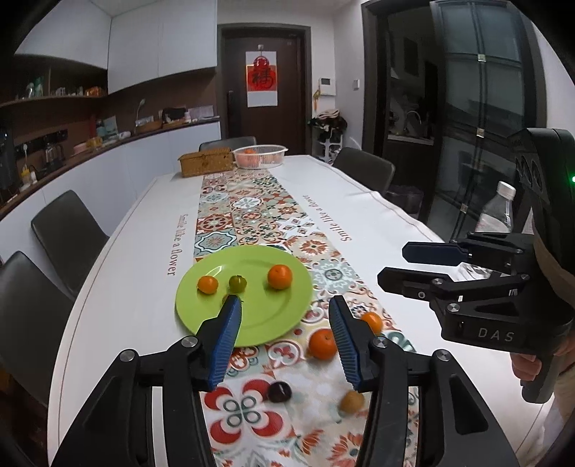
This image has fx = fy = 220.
> Which of the two, the mandarin at (279, 277) or the dark plum at (279, 392), is further from the camera?
mandarin
> Q: distance between the dark plum at (279, 392) and the small orange fruit at (207, 284)? Answer in cm. No need to be exact. Digits only.
20
> The wicker box at (207, 163) is how far from the camera? Answer in cm. No need to be exact. Digits only.
93
> What is the distance between the camera and the green plate at (288, 309)? Answer in cm. No need to be exact. Digits only.
31
> I'm about to grab the mandarin at (279, 277). How wide is it? Answer in cm. No need to be exact. Digits only.
4
